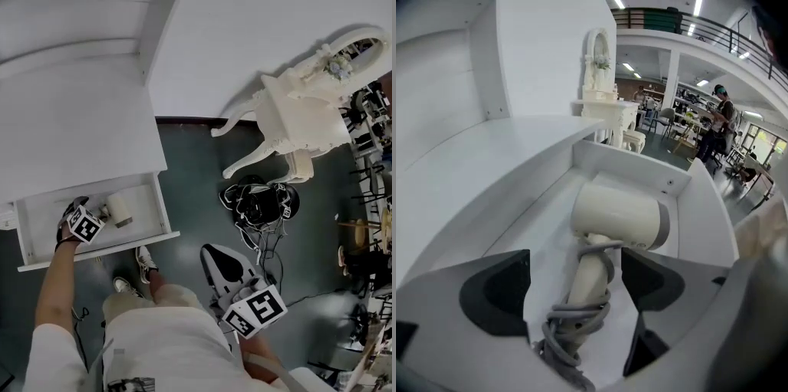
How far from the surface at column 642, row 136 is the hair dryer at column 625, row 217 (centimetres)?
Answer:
151.3 cm
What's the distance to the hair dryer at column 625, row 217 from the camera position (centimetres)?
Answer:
12.0 cm
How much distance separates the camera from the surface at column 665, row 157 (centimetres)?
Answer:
193.8 cm
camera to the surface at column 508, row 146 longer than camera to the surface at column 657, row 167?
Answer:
no
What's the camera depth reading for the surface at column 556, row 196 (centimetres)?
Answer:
23.8 cm
